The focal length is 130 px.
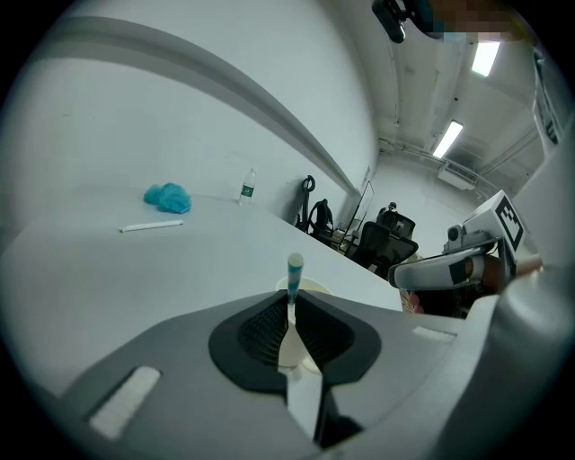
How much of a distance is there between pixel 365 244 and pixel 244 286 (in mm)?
1216

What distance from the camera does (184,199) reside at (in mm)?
403

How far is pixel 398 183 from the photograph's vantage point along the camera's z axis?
3165 mm

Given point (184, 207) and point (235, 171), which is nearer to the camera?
point (184, 207)

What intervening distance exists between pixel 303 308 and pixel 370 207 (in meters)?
4.356

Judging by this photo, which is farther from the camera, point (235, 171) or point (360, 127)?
point (360, 127)

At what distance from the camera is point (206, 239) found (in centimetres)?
32.2

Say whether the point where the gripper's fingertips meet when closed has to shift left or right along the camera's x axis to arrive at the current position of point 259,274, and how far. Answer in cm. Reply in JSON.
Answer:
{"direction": "left", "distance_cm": 7.3}

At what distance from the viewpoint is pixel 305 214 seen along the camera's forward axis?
1398 millimetres

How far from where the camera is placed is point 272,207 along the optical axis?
134.6 centimetres

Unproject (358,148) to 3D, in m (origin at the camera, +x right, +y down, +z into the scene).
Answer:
(1.237, -1.411, 2.050)

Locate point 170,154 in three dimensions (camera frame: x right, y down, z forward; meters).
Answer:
(-0.644, -0.403, 0.541)

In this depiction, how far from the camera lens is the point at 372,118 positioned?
1991 millimetres

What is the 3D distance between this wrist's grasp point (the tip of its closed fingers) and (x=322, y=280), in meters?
0.260

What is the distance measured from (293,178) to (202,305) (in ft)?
4.587

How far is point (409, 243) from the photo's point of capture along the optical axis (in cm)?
88.8

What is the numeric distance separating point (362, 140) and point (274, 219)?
246.6cm

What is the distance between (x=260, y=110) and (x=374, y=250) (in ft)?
4.856

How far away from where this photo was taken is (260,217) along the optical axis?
0.674 m

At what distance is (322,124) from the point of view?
1.132 meters

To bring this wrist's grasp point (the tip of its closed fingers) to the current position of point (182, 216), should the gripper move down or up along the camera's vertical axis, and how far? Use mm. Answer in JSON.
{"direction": "up", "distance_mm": 90}

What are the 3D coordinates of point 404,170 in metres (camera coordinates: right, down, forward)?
(3.327, -1.670, 3.030)

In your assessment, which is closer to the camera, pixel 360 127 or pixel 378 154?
pixel 360 127

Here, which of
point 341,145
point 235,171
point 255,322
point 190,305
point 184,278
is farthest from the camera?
point 341,145

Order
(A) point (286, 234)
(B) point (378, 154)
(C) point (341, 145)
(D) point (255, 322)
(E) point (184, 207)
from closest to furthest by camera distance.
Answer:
(D) point (255, 322)
(E) point (184, 207)
(A) point (286, 234)
(C) point (341, 145)
(B) point (378, 154)

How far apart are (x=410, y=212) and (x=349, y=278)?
13.622 ft

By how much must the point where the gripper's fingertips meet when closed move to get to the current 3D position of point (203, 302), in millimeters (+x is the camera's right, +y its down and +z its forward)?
(-137, 59, 60)
